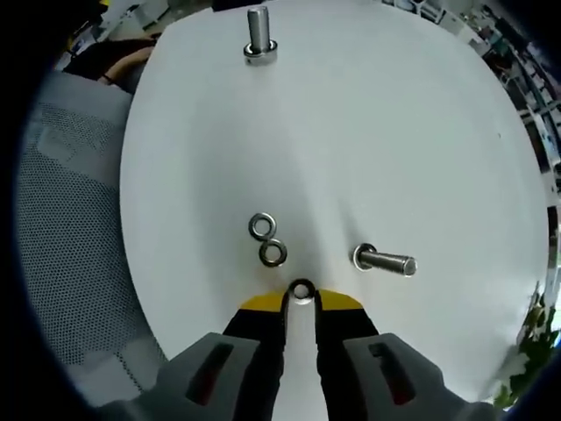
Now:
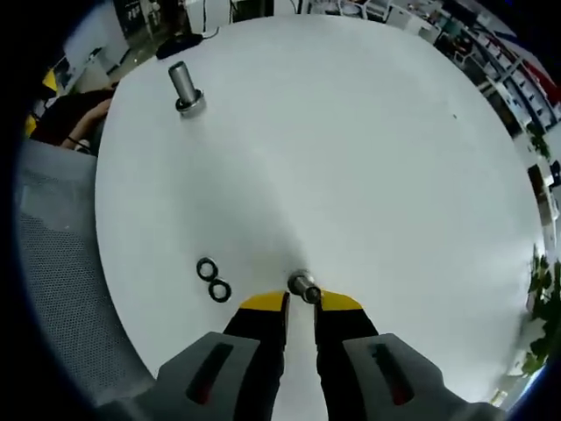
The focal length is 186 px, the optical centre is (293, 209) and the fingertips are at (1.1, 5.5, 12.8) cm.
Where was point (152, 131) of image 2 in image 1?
[209, 73]
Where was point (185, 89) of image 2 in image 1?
[260, 35]
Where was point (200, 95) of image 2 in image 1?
[273, 46]
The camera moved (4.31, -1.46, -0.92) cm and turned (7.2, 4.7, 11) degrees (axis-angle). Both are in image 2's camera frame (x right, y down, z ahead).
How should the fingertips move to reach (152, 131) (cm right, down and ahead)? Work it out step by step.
Match in image 1: (209, 73)
Lens distortion: too large to triangulate
Depth: about 16.5 cm
Right of the camera: about -17.4 cm
Down from the camera: about -9.7 cm
Offset = (right, down, depth) - fingertips = (-17.4, -9.7, 16.5) - (1.1, 5.5, 12.8) = (-18.5, -15.2, 3.7) cm
Would closing now pinch that exact spot? no
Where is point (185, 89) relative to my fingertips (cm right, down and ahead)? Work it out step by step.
Match in image 1: (260, 35)
Lens distortion: too large to triangulate
Depth: about 13.9 cm
Right of the camera: about -11.3 cm
Down from the camera: about -12.6 cm
Offset = (right, down, depth) - fingertips = (-11.3, -12.6, 13.9) - (1.1, 5.5, 12.8) = (-12.4, -18.1, 1.1) cm
Would closing now pinch that exact spot? no
